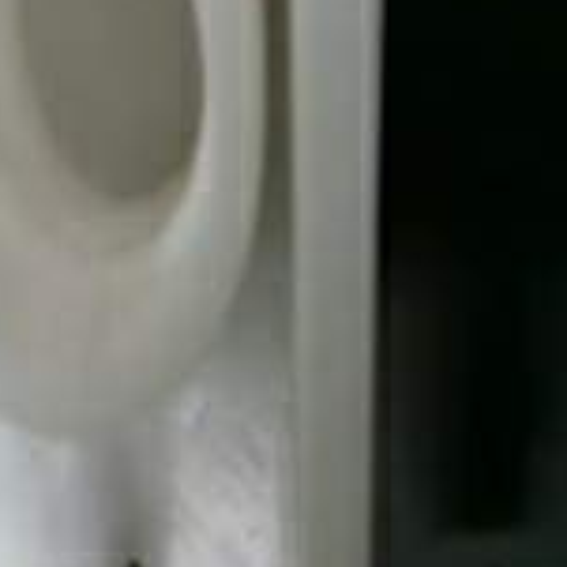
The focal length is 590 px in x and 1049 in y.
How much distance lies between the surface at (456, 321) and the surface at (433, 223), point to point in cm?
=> approx. 1.0 cm
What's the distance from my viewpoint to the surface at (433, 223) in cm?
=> approx. 8.9 cm
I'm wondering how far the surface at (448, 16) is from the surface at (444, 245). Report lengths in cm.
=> approx. 1.9 cm
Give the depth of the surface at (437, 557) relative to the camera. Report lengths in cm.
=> approx. 10.2 cm
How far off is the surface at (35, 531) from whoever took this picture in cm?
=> approx. 9.8 cm
